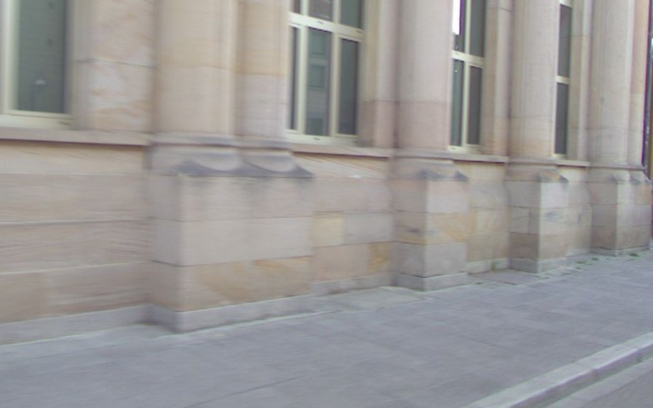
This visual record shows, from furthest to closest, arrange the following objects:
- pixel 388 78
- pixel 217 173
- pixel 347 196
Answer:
1. pixel 388 78
2. pixel 347 196
3. pixel 217 173

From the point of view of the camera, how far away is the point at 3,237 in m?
4.71

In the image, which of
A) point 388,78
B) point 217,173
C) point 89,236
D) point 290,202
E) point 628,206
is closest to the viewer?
point 89,236

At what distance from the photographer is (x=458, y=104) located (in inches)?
399

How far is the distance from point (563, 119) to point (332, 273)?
22.9ft

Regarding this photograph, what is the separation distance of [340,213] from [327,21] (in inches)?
82.0

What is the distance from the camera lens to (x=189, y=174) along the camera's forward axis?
18.0 ft

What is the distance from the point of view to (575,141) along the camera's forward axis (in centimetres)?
1288

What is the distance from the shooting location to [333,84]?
809 cm

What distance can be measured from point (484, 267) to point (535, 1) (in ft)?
12.0

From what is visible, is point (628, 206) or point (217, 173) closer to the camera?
point (217, 173)

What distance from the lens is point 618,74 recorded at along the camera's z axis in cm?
1277

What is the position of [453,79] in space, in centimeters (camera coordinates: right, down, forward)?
(144, -141, 865)

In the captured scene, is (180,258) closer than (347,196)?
Yes

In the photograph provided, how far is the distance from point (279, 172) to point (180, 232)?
1.19 m

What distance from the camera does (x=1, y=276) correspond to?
4678 mm

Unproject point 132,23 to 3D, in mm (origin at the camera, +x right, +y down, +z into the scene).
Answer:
(-1617, -1463, 5676)

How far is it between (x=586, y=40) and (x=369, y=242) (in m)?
6.76

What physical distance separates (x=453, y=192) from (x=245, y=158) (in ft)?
10.6

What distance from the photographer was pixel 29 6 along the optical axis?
5.16 m

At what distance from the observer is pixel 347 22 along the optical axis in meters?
8.98

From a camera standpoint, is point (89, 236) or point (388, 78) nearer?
point (89, 236)

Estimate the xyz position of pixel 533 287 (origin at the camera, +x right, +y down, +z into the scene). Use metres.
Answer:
(2.36, 0.94, 8.95)
